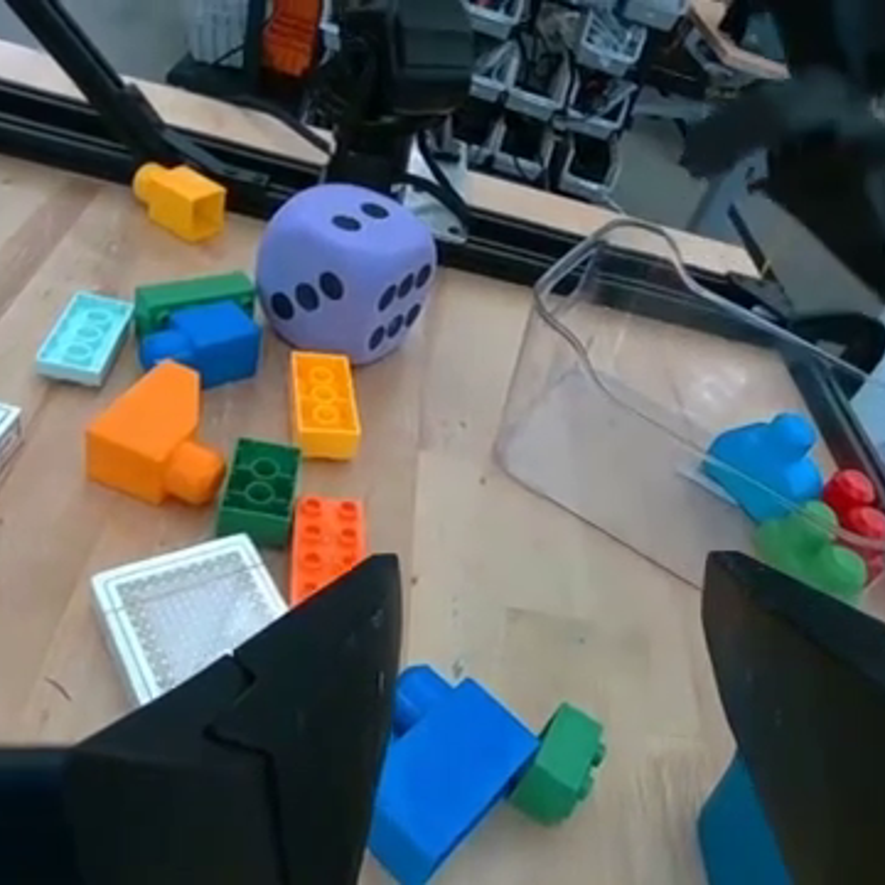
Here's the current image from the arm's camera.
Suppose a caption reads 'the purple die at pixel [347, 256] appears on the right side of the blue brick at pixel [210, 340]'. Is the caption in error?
No.
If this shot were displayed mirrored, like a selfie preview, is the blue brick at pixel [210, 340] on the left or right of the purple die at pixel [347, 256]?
Right.
